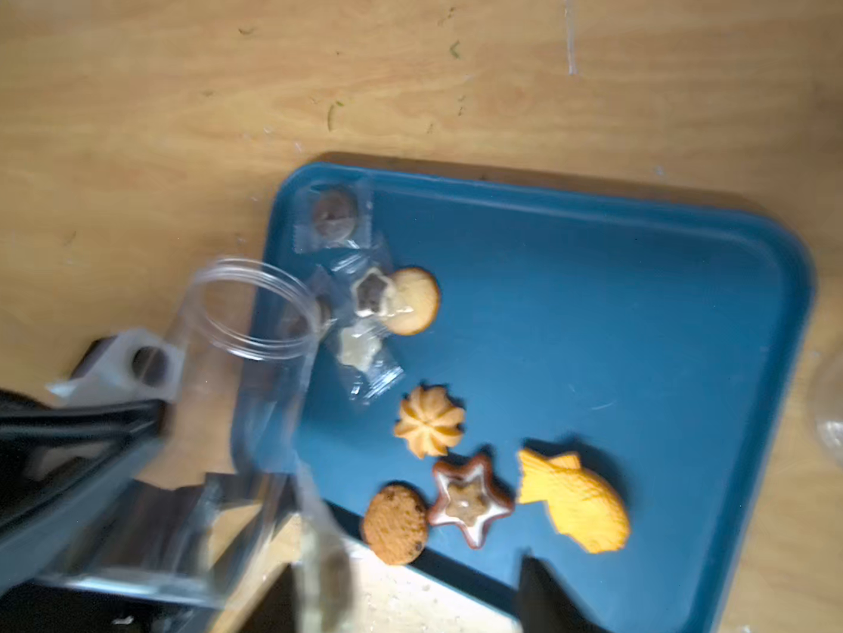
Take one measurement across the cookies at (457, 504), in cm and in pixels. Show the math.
True span ≈ 5.0 cm
Edge pixels: (427, 520), (501, 483)
Apparent span = sqrt((501 - 427)^2 + (520 - 483)^2) = 83 px
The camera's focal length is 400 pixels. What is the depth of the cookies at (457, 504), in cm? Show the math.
Depth = focal length * true span / apparent span = 400 * 5.0 / 83 = 24.1 cm
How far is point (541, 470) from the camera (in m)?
0.219
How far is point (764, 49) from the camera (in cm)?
19.4
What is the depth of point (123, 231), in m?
0.361
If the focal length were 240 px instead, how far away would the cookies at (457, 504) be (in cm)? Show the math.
Depth = focal length * true span / apparent span = 240 * 5.0 / 83 = 14.5 cm
